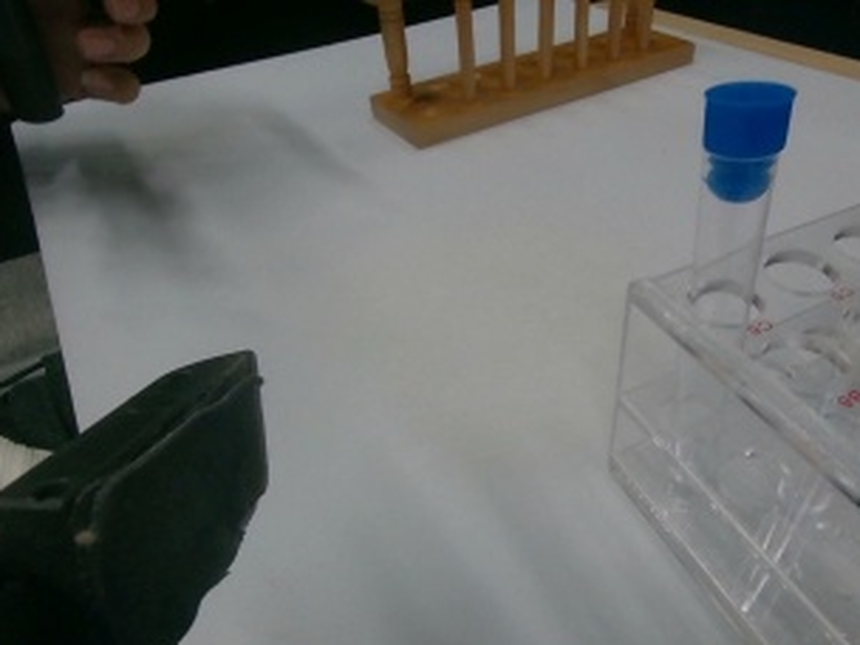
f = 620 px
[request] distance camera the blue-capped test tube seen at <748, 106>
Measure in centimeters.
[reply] 10.9 centimeters
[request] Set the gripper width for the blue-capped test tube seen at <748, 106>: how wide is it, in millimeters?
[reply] 14 millimeters
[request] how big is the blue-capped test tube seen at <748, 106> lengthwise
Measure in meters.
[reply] 0.053 meters
